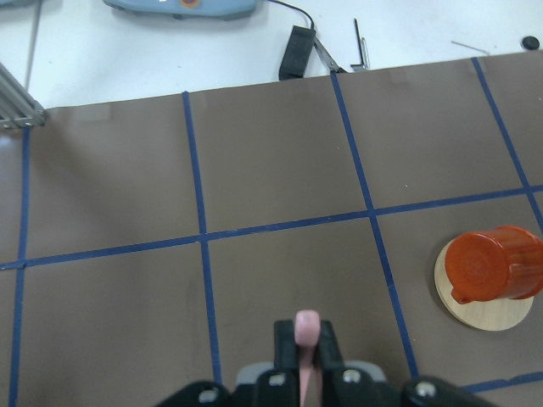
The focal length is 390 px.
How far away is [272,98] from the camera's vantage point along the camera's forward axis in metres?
0.62

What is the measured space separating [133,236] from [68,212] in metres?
0.10

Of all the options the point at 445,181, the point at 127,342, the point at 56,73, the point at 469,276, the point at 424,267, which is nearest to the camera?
the point at 469,276

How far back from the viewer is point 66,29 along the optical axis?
0.76m

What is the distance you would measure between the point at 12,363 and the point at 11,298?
0.08 meters

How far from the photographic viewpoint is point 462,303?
0.42m

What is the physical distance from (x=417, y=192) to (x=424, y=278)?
4.88 inches

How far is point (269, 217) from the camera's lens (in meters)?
0.55

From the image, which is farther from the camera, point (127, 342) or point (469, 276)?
point (127, 342)

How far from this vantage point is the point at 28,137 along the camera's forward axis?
0.58m

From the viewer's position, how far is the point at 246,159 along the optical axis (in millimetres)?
580

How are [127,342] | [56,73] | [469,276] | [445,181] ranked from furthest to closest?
[56,73] > [445,181] > [127,342] > [469,276]

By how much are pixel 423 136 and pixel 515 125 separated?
148 mm

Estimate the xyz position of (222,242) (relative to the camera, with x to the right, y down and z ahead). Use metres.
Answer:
(-0.069, 0.052, 0.536)

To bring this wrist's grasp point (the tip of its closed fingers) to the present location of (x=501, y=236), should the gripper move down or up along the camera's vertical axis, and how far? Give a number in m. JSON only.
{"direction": "up", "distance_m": 0.026}

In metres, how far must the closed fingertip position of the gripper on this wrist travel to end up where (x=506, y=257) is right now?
0.28

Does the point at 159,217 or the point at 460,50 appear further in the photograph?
the point at 460,50

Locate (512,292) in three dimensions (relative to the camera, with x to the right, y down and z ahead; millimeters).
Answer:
(223, 82, 365)

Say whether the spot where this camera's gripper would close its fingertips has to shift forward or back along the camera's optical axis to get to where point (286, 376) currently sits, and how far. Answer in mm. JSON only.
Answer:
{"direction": "back", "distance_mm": 47}

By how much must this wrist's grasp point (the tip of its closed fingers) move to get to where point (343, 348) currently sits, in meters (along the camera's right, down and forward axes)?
(0.075, 0.122, 0.331)

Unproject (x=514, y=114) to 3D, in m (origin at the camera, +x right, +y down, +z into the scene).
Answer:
(0.377, -0.140, 0.615)

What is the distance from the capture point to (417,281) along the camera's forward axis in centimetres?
52.1

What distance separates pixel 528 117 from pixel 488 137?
0.262 ft

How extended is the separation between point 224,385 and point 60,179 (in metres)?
0.36

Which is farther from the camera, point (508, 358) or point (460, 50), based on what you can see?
point (460, 50)

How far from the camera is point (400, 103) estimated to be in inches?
24.34

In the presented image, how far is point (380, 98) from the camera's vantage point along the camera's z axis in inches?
24.44
